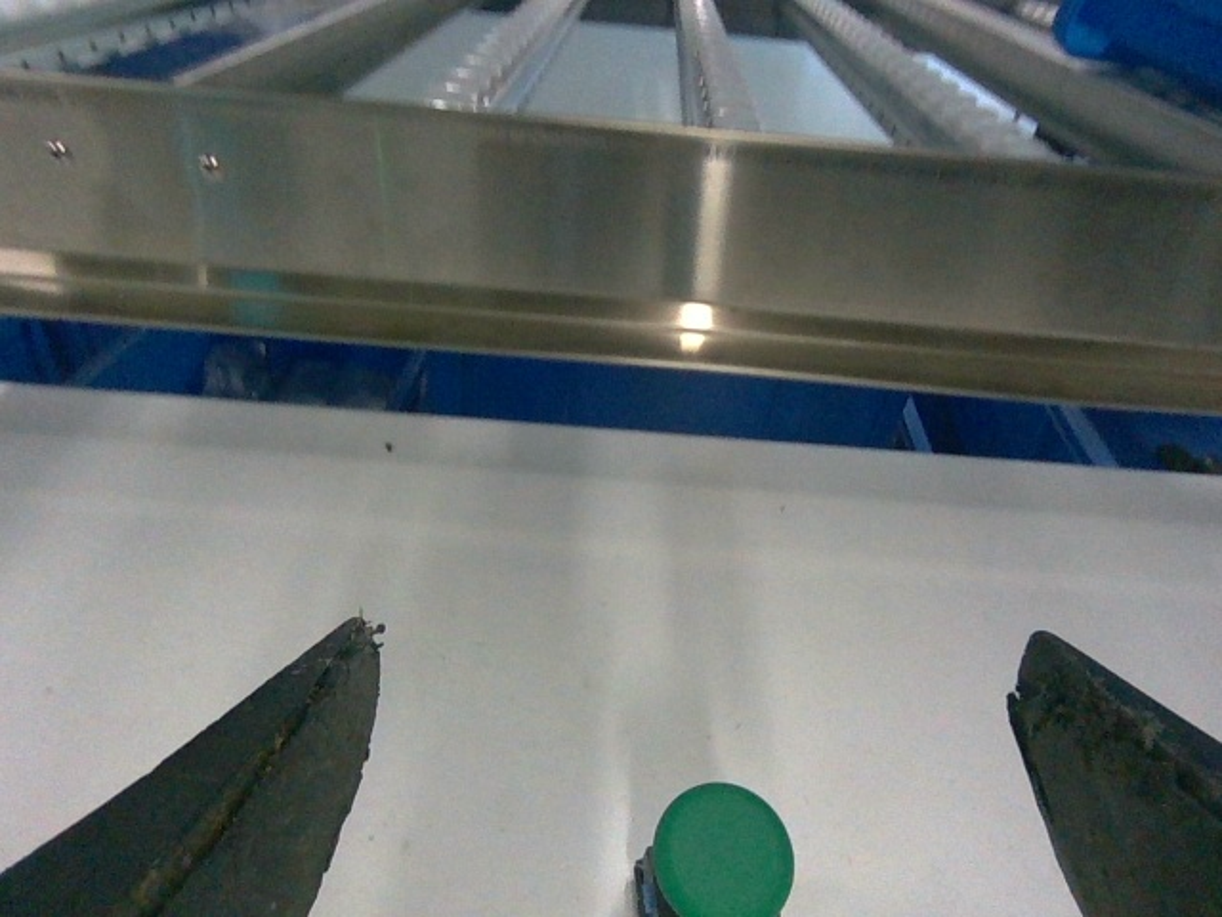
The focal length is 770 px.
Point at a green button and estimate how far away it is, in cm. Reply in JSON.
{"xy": [724, 853], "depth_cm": 19.9}
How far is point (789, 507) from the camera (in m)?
0.389
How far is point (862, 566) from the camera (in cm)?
36.7
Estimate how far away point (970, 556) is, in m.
0.378
